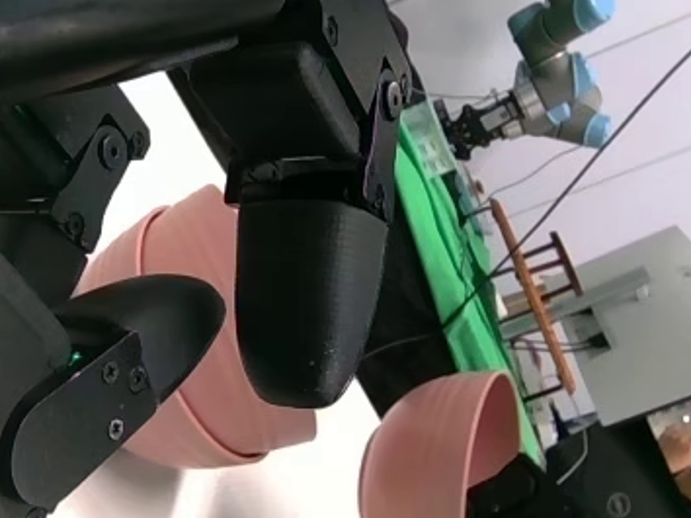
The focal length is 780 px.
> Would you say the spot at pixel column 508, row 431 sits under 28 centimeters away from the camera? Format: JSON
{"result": false}
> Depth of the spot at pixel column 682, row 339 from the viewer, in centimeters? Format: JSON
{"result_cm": 181.2}
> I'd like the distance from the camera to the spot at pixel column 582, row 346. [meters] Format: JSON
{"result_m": 1.964}
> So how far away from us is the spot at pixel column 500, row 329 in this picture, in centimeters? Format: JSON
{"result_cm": 183.0}
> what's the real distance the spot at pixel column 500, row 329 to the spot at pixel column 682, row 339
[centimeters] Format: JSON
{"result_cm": 40.7}
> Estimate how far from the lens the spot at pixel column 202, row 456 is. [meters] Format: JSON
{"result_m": 0.311}
